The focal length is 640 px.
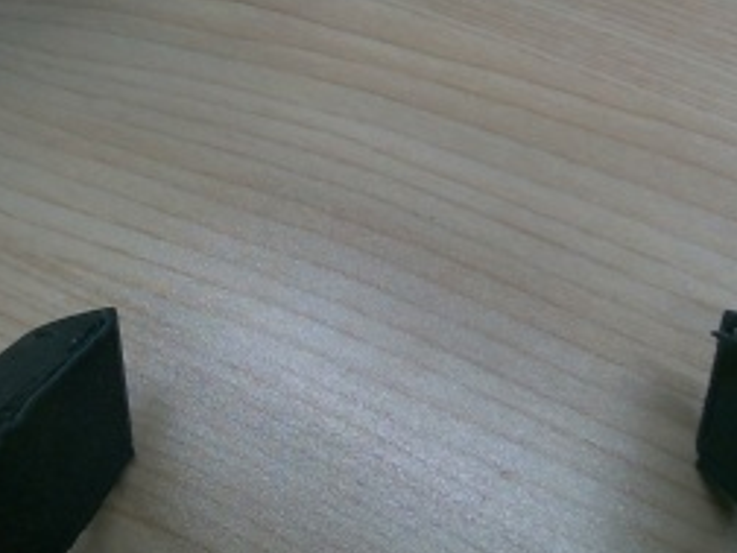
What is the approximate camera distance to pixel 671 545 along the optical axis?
0.09 m

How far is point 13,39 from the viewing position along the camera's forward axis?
137 mm

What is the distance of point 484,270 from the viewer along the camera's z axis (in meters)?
0.11

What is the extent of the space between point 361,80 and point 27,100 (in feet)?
0.22

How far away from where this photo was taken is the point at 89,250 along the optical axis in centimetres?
11.3

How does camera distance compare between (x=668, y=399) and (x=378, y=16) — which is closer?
(x=668, y=399)

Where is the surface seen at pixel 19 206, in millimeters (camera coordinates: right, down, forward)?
(-65, -13, 117)

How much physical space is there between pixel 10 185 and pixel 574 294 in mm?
106

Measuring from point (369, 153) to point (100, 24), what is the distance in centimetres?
6.9

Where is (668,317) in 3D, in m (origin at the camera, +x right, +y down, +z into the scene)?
(0.050, 0.007, 0.108)

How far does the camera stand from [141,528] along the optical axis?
0.299 feet

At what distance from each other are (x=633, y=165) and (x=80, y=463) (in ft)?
0.35

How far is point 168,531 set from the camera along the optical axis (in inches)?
3.58

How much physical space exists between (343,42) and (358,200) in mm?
41

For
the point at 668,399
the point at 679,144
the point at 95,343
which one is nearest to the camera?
the point at 95,343

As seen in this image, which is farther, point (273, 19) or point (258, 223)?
point (273, 19)

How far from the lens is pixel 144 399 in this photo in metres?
0.10

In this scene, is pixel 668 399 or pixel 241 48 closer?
pixel 668 399

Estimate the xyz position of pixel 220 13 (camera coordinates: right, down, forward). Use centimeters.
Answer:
(-3.3, -5.8, 14.1)

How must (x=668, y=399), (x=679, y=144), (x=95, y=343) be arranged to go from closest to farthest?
1. (x=95, y=343)
2. (x=668, y=399)
3. (x=679, y=144)

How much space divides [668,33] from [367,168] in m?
0.07

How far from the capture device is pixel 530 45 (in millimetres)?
137

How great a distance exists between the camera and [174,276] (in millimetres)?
111
